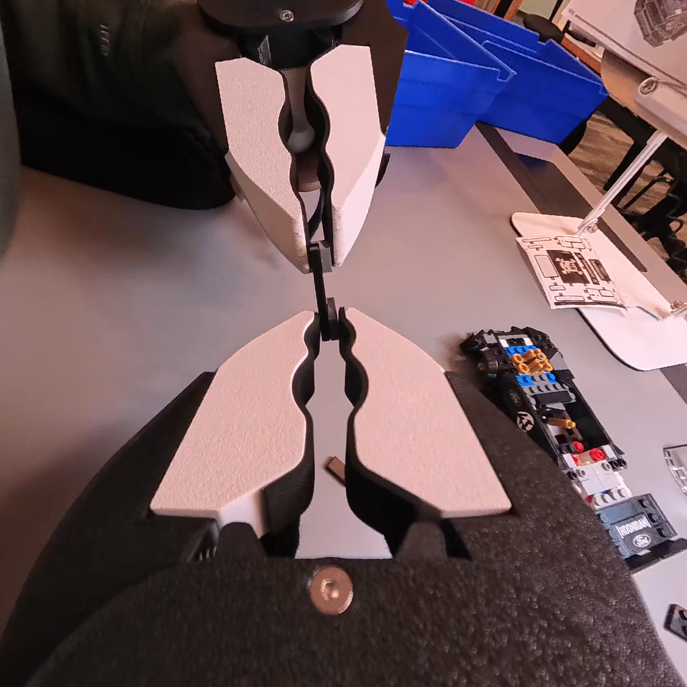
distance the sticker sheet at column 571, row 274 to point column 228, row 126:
38.1cm
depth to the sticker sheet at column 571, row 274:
39.1cm
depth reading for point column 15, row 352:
17.8cm
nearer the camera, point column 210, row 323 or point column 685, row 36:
Point column 210, row 323
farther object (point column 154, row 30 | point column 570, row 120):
Point column 570, row 120
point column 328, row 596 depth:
5.3cm
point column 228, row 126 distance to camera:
13.9cm
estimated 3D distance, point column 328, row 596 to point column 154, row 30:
29.8cm
